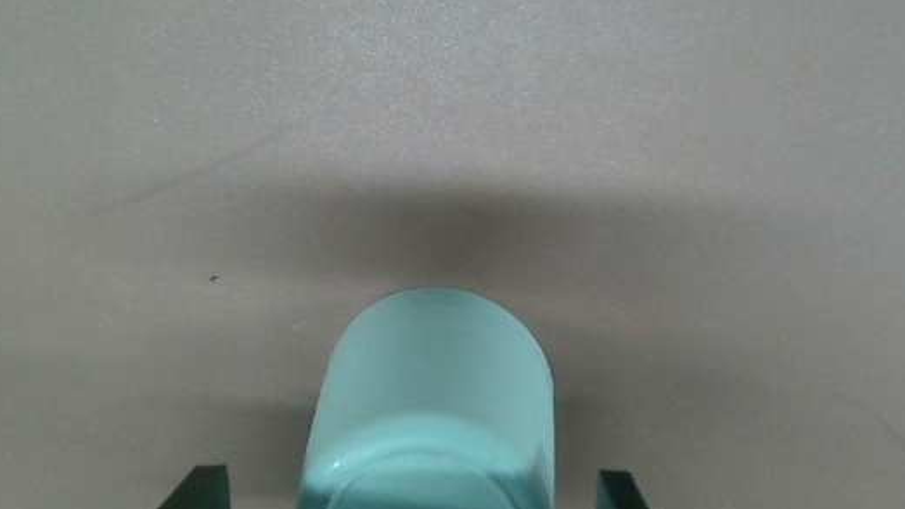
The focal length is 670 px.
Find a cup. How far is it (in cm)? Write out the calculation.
Pixel: (426, 499)
Endpoints: (305, 469), (552, 469)
Size in the image = 552 - 305 = 247 px
True size ≈ 5.5 cm
Depth = focal length * true size / size in the image = 670 * 5.5 / 247 = 14.9 cm
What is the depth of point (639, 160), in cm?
20.5
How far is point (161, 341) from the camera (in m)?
0.217
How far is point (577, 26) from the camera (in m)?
0.199
